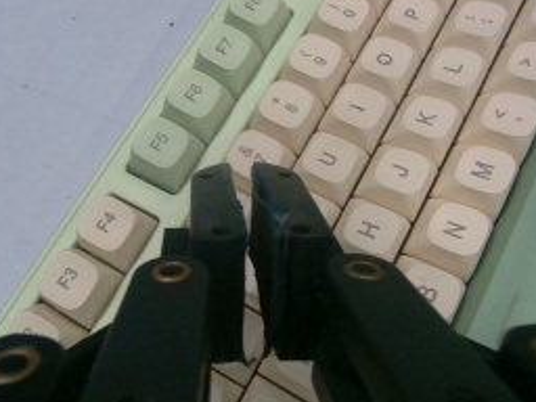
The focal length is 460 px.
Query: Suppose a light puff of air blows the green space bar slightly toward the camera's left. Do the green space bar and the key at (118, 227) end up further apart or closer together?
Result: closer together
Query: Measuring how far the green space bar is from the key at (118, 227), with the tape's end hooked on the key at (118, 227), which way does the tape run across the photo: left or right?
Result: right
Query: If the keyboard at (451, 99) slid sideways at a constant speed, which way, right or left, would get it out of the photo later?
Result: left
